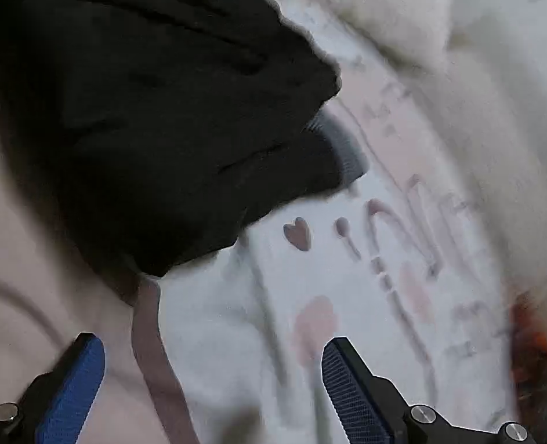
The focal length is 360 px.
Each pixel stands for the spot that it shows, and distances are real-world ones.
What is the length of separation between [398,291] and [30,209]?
246 millimetres

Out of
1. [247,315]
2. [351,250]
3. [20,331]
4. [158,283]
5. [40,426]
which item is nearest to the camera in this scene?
[40,426]

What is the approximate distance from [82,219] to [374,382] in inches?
4.33

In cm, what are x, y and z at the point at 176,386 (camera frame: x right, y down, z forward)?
(-3.2, 5.6, 11.0)

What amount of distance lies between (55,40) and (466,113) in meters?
0.839

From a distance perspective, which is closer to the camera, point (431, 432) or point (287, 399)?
point (431, 432)

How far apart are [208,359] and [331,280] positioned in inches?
3.84

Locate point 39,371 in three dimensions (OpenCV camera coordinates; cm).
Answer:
(-6.7, 4.3, 8.1)

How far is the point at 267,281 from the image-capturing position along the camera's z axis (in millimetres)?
164

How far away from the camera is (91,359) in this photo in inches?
3.45

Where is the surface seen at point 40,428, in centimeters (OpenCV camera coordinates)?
(-4.8, 4.4, 5.5)

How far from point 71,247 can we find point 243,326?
0.075 metres

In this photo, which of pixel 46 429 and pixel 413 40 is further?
pixel 413 40

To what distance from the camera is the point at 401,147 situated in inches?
18.14

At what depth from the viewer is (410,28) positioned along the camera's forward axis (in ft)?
2.207

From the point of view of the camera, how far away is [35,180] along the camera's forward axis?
108 millimetres

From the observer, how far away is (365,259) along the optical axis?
0.243 m

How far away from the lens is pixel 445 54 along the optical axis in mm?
730

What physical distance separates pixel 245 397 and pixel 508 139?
903mm

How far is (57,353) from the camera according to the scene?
0.287ft

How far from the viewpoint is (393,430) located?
69 millimetres

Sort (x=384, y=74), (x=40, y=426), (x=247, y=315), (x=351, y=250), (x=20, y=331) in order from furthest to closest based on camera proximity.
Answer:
(x=384, y=74) > (x=351, y=250) > (x=247, y=315) > (x=20, y=331) > (x=40, y=426)
